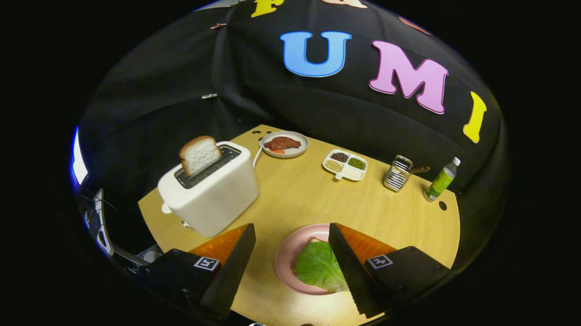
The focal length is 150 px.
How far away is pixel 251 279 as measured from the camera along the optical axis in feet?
0.718

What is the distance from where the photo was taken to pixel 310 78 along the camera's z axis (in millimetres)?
568

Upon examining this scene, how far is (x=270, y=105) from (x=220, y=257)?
816 mm

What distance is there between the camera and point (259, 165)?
0.537 meters

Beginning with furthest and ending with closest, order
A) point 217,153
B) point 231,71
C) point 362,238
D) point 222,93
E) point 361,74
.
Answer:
point 222,93 > point 231,71 > point 361,74 > point 217,153 > point 362,238

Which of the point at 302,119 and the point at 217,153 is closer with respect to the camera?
the point at 217,153

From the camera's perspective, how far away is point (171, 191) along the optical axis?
0.669 feet

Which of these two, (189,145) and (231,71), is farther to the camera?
(231,71)

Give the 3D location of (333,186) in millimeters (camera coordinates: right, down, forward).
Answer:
(134, 83, 454)

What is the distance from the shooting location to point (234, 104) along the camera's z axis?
830mm

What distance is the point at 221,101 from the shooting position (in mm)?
828

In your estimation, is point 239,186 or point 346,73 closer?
point 239,186

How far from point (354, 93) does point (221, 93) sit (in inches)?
30.19

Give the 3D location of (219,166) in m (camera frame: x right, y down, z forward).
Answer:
(-0.137, 0.006, 0.269)

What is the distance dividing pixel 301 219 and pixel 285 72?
0.708 meters

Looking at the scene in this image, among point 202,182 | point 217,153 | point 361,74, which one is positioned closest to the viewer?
point 202,182

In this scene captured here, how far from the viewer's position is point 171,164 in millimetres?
691

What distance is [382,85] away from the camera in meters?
0.434

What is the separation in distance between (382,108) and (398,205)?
43.1 cm

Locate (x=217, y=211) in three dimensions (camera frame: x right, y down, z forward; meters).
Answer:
(-0.150, 0.111, 0.267)

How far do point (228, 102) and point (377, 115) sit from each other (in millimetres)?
841

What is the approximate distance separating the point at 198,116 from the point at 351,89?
0.844 meters

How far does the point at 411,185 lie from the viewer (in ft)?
1.450
